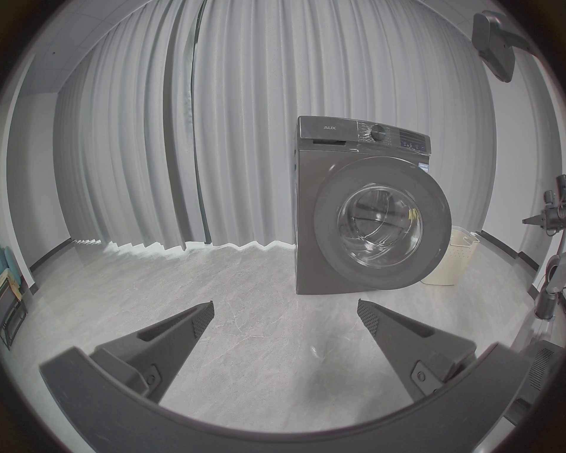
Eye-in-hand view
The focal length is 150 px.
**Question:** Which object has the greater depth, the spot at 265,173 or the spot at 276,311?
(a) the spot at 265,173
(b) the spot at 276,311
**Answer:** (a)

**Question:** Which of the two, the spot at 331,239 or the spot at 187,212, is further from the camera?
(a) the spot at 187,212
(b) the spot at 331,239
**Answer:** (a)

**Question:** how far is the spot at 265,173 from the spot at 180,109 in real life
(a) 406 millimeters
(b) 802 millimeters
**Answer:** (b)

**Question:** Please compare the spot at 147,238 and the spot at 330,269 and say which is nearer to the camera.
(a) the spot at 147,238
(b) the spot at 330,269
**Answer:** (b)

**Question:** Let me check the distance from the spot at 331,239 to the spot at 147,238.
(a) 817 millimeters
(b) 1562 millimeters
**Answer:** (b)

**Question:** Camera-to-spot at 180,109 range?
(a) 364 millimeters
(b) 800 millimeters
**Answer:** (b)

